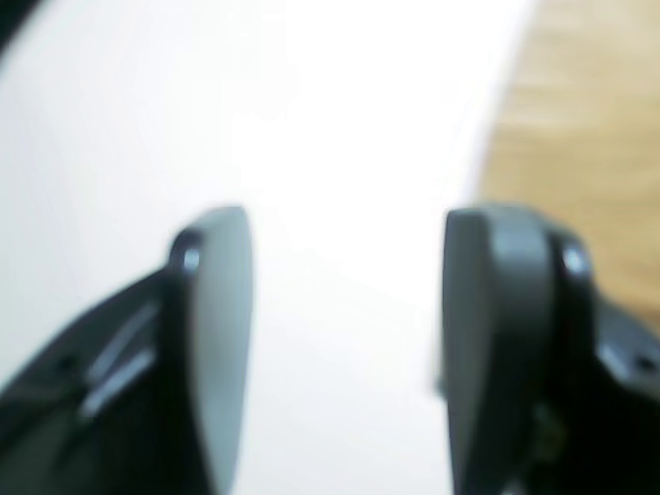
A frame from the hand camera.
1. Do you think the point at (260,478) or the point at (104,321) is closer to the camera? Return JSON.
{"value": "point at (104,321)"}
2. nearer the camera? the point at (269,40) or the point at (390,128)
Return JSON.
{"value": "point at (390,128)"}
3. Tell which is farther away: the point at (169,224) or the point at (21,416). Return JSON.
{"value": "point at (169,224)"}
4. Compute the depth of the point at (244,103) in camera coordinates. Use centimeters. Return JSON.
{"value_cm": 32.1}
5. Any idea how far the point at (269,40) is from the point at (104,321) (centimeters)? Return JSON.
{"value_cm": 27.2}
